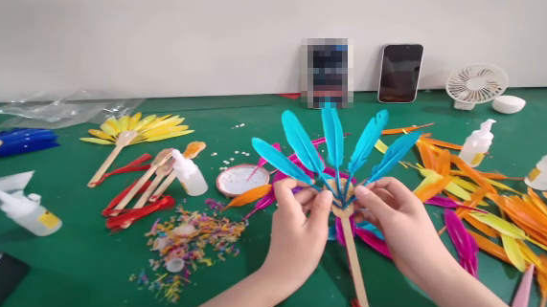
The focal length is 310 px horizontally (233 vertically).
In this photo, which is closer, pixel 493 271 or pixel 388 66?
pixel 493 271

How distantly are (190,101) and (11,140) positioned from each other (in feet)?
1.13

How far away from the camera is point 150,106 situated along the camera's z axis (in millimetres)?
690

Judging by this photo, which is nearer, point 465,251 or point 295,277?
point 295,277

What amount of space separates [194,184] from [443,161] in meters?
0.35

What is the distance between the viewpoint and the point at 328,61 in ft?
1.85

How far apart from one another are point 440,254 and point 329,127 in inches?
7.13

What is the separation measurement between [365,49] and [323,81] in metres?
0.14

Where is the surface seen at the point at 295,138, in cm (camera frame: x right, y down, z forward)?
(2.3, -2.1, 32.1)

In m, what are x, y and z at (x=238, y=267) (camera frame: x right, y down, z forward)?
(-0.037, 0.160, 0.350)

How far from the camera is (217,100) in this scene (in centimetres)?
69.4

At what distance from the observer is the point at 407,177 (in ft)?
1.41

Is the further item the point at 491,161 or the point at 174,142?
the point at 174,142

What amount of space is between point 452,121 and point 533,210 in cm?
24.8

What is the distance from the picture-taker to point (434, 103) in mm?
601

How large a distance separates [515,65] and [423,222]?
618 millimetres

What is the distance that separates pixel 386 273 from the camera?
0.33 m

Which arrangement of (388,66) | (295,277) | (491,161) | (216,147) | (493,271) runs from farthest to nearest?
1. (388,66)
2. (216,147)
3. (491,161)
4. (493,271)
5. (295,277)

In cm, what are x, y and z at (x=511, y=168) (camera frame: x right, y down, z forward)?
(34.1, 2.8, 42.9)

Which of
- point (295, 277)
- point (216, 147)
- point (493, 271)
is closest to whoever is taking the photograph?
point (295, 277)

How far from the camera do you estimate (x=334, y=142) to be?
32.7 centimetres

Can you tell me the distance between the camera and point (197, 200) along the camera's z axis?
43.6 centimetres

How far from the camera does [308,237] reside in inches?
11.08
